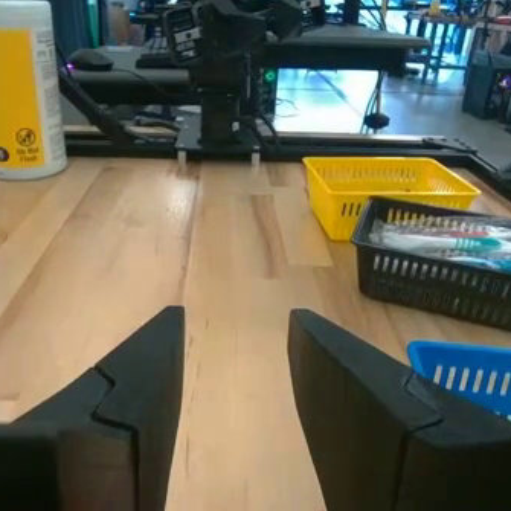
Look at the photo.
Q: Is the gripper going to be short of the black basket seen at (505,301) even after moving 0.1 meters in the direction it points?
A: Yep
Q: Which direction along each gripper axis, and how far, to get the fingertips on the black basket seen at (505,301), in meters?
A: right: 0.211 / down: 0.109 / forward: 0.221
